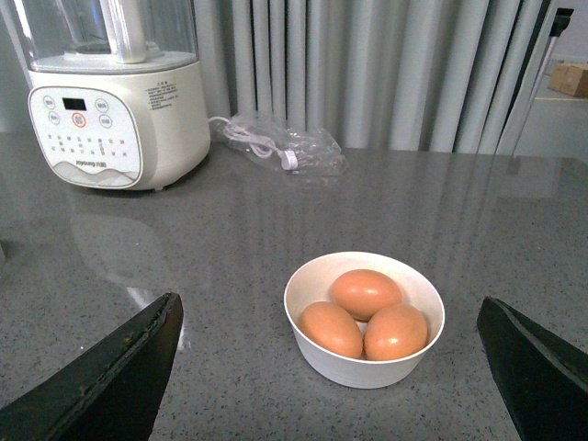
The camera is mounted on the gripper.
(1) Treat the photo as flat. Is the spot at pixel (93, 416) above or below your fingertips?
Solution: Below.
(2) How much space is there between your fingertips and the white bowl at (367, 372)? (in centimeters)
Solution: 15.9 cm.
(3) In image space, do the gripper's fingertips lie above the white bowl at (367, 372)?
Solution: Yes.
